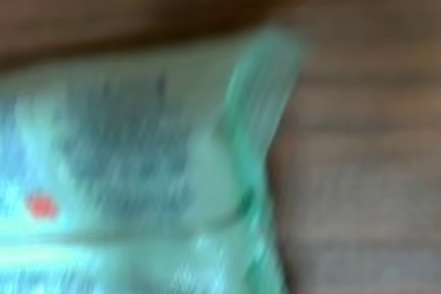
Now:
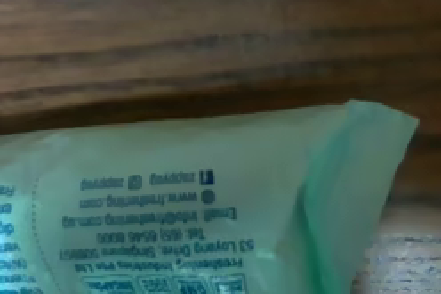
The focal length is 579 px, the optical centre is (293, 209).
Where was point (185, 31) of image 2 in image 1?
[143, 0]
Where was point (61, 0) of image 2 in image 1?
out of view
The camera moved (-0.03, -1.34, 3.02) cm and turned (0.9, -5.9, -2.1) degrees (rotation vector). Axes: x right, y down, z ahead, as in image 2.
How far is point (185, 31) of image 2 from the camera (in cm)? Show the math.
In image 1: (143, 0)
Lens distortion: small
With the camera's turn undone = (143, 0) rotated by (-0.9, 5.9, 2.1) degrees = (213, 10)
Disparity in x = 213 − 185 = 28 px
Pixels from centre = 213 − 293 = -80 px
Depth = (focal length × move right − pixels from centre × move ahead) ÷ disparity = (579 × (-0.03) − (-80) × 3.02) ÷ 28 = (-17.37 − (-241.6)) ÷ 28 = 224.23 ÷ 28 = 8.0 cm
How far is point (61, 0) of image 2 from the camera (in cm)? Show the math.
In image 1: out of view, so can't triangulate
Estimated depth ≈ 8.3 cm
